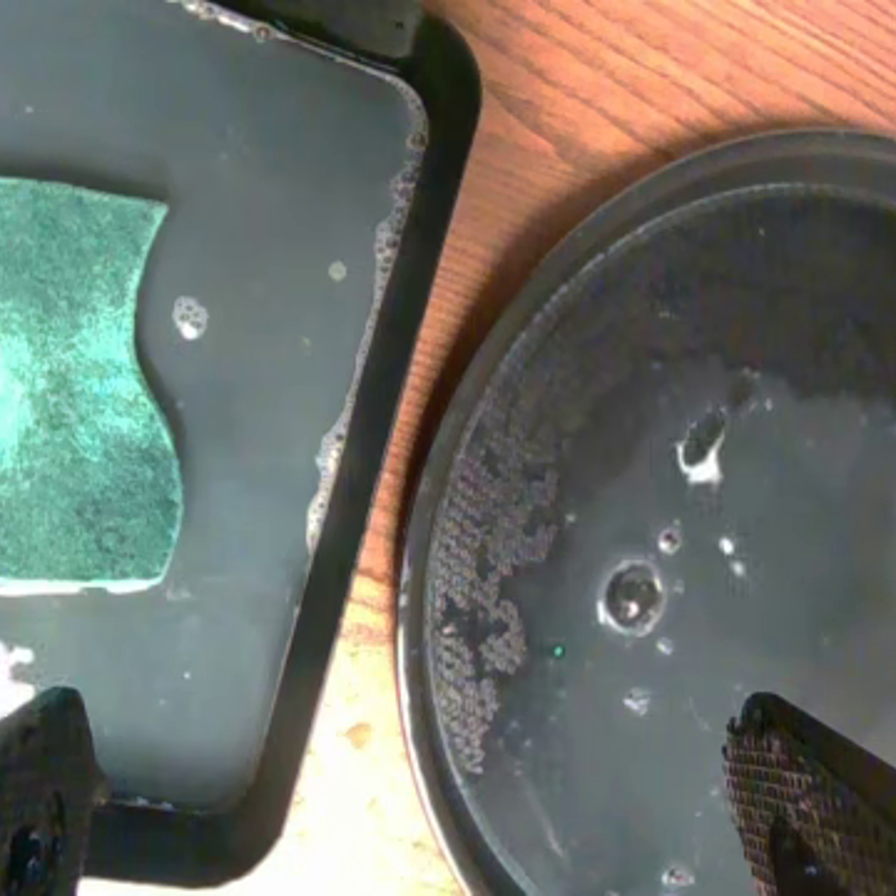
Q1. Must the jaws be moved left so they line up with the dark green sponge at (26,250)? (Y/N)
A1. Y.

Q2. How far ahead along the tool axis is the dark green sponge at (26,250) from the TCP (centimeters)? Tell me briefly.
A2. Estimated 15.5 cm.

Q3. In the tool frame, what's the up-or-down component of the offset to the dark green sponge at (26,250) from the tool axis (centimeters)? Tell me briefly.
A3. Around 2.3 cm up, I think.

